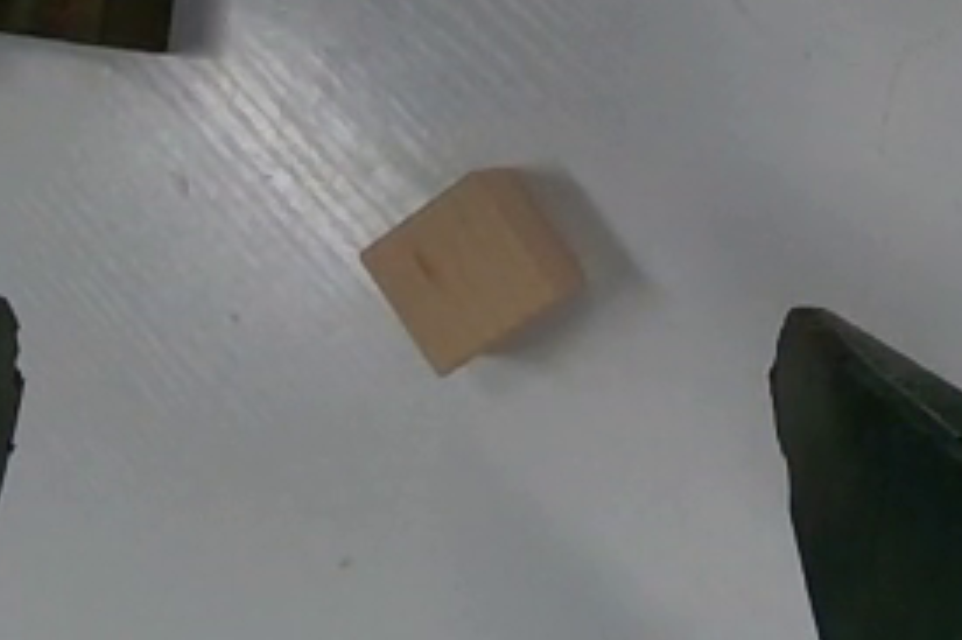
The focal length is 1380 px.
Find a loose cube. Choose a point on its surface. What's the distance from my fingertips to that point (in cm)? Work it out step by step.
Where the fingertips would meet: pixel (392, 335), depth ≈ 14.9 cm
Loose cube: pixel (477, 271), depth ≈ 26.6 cm
Ahead = object depth − fingertip depth = 26.6 − 14.9 = 11.7 cm
Right of the fingertips ≈ 1.2 cm
Down from the fingertips ≈ 0.2 cm
Straight-line distance = √(ahead² + right² + down²) = √(11.7² + 1.2² + 0.2²) = 11.8 cm
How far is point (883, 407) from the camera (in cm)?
11.2
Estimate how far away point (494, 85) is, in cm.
29.4
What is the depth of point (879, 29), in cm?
27.2
